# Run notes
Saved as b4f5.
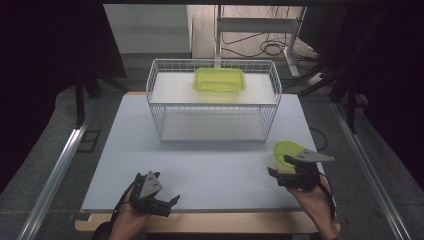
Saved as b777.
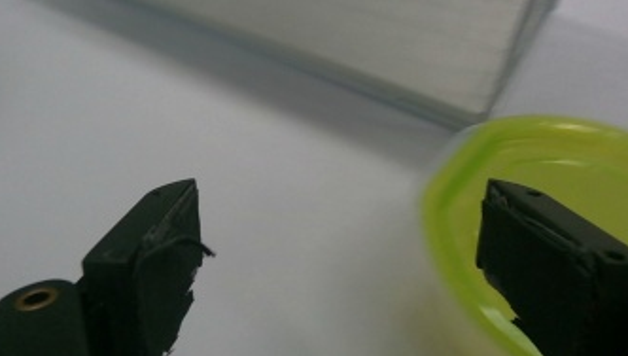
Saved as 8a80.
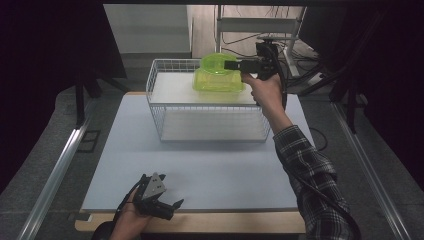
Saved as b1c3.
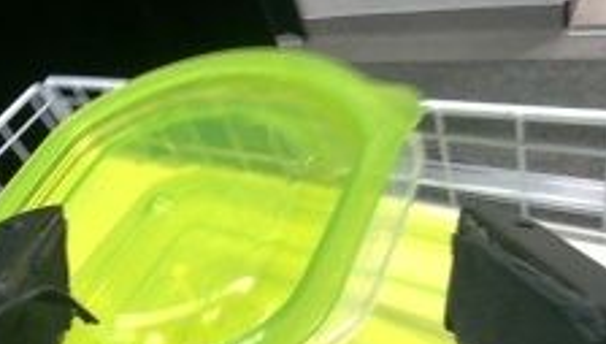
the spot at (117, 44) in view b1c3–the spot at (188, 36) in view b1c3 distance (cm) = 18.4
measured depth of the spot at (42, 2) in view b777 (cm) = 36.4
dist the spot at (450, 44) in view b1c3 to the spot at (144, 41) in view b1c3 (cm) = 87.5
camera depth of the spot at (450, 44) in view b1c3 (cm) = 178.3
